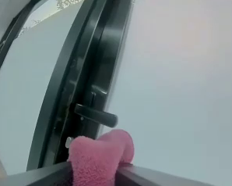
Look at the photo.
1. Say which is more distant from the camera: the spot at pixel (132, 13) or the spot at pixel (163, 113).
The spot at pixel (132, 13) lies farther out.
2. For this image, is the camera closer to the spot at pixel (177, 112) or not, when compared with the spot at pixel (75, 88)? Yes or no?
Yes.
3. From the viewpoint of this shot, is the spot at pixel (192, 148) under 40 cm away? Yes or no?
Yes.
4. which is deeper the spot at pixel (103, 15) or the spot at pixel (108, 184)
Farther: the spot at pixel (103, 15)
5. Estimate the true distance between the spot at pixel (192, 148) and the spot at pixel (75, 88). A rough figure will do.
That's roughly 26 cm.
